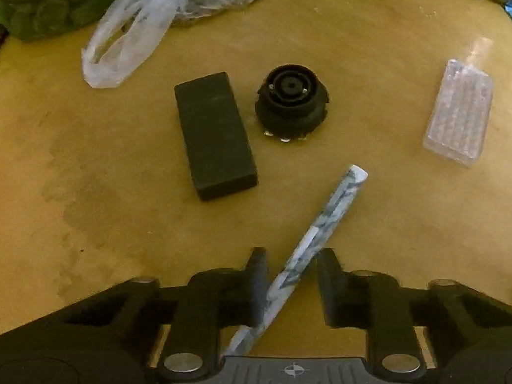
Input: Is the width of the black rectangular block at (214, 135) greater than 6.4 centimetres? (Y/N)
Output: N
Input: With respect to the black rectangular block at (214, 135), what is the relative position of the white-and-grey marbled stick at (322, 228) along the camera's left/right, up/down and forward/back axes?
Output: Right 5.3 centimetres, down 4.3 centimetres, back 1.9 centimetres
